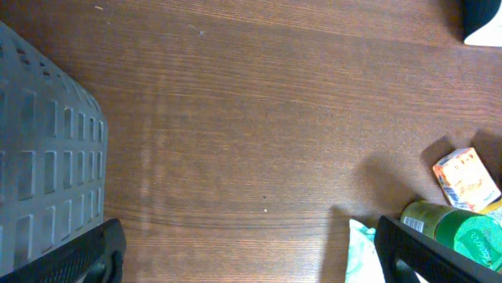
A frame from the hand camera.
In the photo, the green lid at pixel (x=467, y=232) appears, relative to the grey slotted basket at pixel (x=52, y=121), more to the right.
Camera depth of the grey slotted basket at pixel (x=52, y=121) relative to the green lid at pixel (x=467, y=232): closer.
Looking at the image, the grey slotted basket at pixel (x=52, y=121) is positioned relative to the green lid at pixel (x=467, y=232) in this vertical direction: up.
